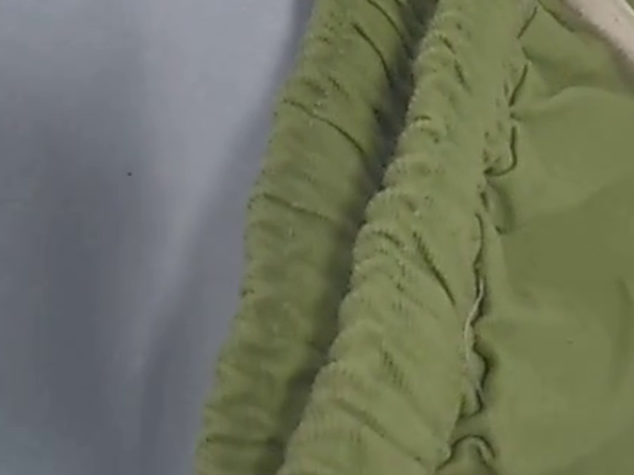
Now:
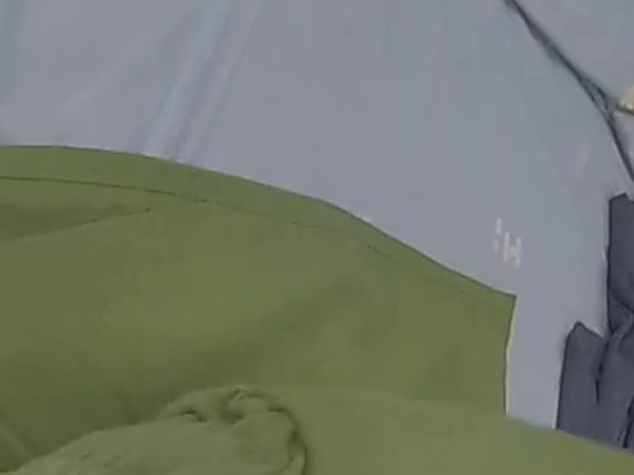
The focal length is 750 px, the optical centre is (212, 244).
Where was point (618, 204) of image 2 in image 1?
out of view
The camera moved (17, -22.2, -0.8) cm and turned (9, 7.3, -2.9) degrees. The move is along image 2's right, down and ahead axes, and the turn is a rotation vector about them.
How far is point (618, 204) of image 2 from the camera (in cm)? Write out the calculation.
In image 1: out of view, so can't triangulate
Depth ≈ 79.6 cm
